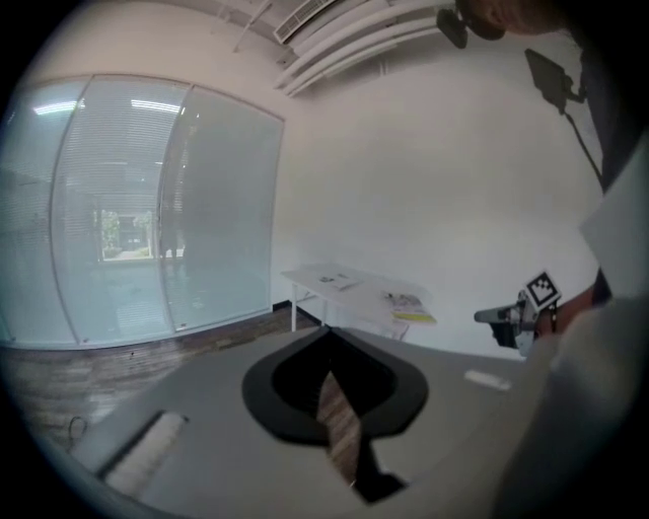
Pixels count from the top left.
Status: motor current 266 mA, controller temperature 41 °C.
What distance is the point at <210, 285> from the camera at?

1.085 meters

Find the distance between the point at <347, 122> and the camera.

1.045 meters

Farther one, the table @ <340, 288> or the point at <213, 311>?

the point at <213, 311>

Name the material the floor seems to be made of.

Wood or wood-look planks

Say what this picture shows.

A fisheye view shows a black gripper over a grey surface in a white-walled room, with a person partly visible at the right edge.

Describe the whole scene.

A wide-angle camera looks past a black gripper across a grey surface in a room with plain white walls. Large glass panels with blinds behind them stand on the left, and a white table with papers or similar flat items on it sits near the far wall. On the right, someone partly in view has a device with a black-and-white square marker by their hand.

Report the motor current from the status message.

The motor current is 266 mA.

